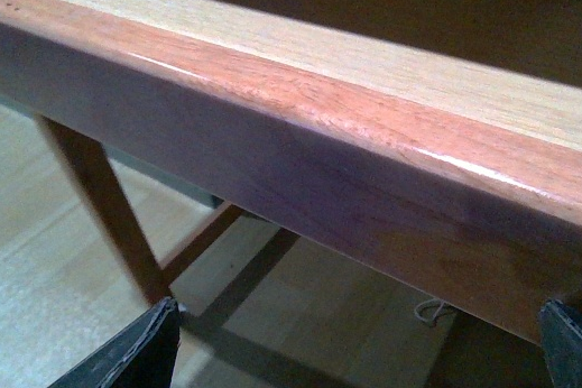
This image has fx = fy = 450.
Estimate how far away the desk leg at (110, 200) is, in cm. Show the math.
Actual size: about 5.1 cm
Endpoints: (91, 212), (123, 193)
Size in the image = sqrt((123 - 91)^2 + (212 - 193)^2) = 37 px
Depth = focal length * actual size / size in the image = 450 * 5.1 / 37 = 62.0 cm
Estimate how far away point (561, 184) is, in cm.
9.1
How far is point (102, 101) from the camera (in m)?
0.158
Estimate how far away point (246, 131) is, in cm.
12.4
